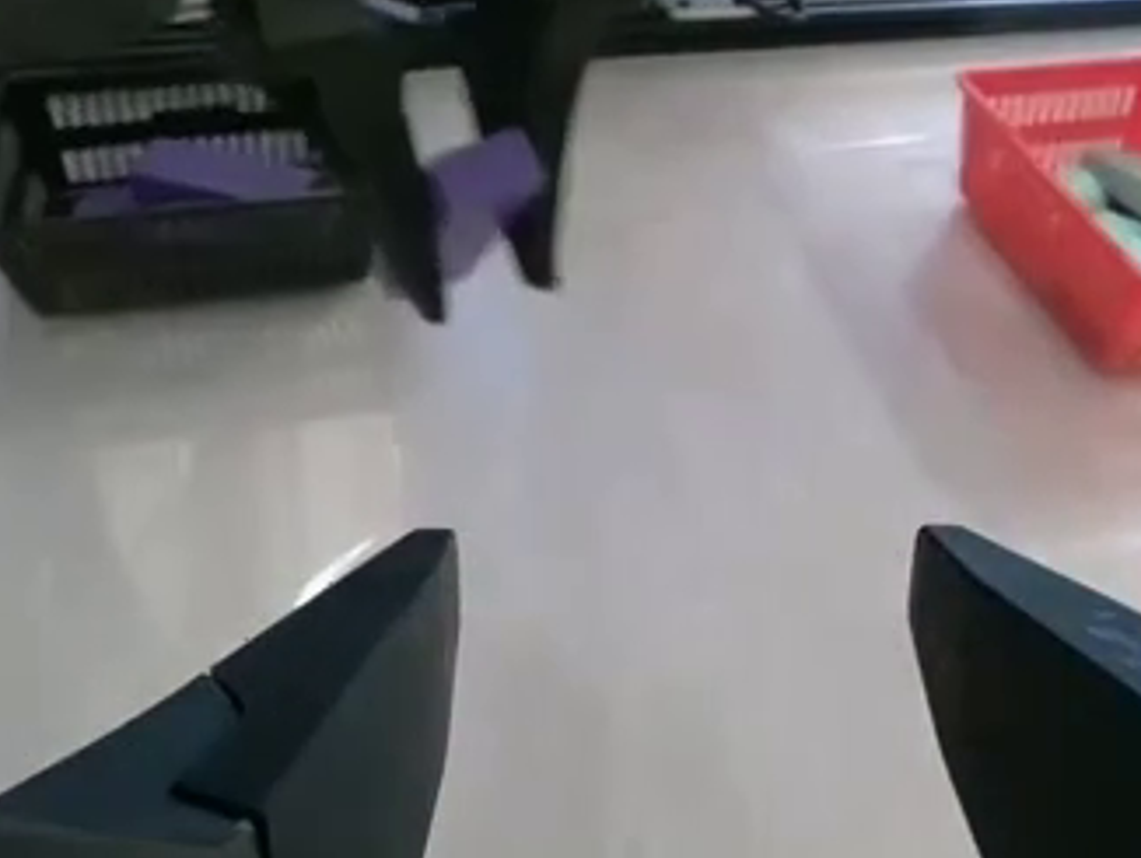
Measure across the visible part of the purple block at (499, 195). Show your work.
Actual size ≈ 2.6 cm
Edge pixels: (442, 219), (545, 176)
Apparent size = √((545 - 442)² + (219 - 176)²) = 112 px
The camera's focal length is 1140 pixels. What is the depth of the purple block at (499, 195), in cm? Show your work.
Distance = focal length × actual size / apparent size = 1140 × 2.6 / 112 = 26.5 cm
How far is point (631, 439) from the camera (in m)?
0.40
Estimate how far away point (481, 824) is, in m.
0.30
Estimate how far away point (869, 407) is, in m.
0.42
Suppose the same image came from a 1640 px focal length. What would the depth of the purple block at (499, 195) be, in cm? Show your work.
Distance = focal length × actual size / apparent size = 1640 × 2.6 / 112 = 38.1 cm
